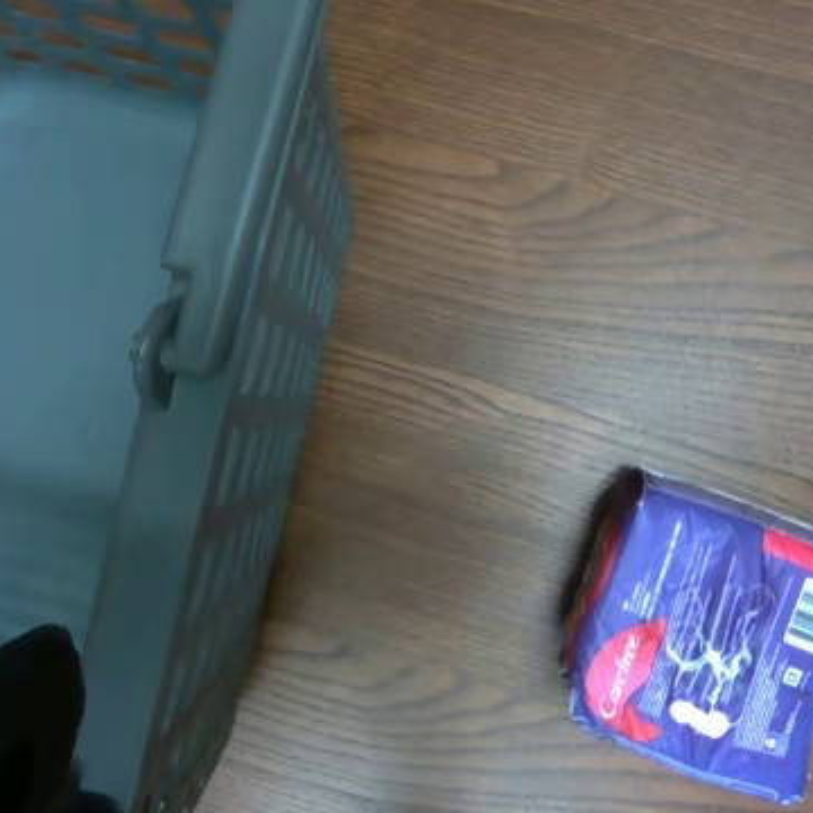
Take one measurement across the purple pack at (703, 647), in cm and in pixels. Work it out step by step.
Physical size ≈ 13.0 cm
Endpoints: (668, 765), (746, 505)
Size in pixels = sqrt((746 - 668)^2 + (765 - 505)^2) = 271 px
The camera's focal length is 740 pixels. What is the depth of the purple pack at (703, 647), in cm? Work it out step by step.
Distance from the camera = focal length * physical size / size in pixels = 740 * 13.0 / 271 = 35.5 cm
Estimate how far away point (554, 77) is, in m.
0.417
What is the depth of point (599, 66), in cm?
41.6
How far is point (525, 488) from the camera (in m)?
0.411
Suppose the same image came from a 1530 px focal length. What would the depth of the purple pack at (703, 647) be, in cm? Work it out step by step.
Distance from the camera = focal length * physical size / size in pixels = 1530 * 13.0 / 271 = 73.4 cm
